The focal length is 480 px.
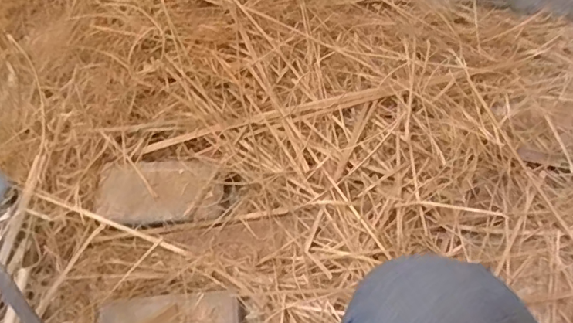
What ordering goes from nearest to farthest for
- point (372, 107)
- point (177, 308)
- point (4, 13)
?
point (177, 308), point (372, 107), point (4, 13)

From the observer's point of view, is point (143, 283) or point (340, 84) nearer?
point (143, 283)

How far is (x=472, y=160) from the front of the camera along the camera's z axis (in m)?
0.788

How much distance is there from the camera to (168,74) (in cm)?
86.1

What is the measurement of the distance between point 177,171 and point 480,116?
1.670ft

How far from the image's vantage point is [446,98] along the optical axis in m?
0.817

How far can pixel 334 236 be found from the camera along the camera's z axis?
741 millimetres

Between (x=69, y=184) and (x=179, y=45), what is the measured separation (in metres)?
0.309

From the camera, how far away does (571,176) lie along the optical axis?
79.4 cm

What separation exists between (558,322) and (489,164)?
0.261 m

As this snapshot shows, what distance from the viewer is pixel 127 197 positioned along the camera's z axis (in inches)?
31.15

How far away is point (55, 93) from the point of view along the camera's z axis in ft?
2.860

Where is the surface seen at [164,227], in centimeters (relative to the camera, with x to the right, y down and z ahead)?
(-20.0, 10.8, 77.7)

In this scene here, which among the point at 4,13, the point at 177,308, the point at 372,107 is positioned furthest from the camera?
the point at 4,13

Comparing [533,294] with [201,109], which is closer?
[533,294]

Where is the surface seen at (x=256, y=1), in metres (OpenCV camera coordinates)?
(-0.058, -0.315, 0.936)

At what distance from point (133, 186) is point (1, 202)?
208 millimetres

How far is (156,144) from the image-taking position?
2.666ft

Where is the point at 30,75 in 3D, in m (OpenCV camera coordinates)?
(-0.500, -0.168, 0.929)

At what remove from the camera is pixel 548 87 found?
0.895m

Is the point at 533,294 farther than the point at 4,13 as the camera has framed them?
No

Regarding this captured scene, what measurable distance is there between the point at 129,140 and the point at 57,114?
0.141m

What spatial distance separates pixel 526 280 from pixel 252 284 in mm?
424
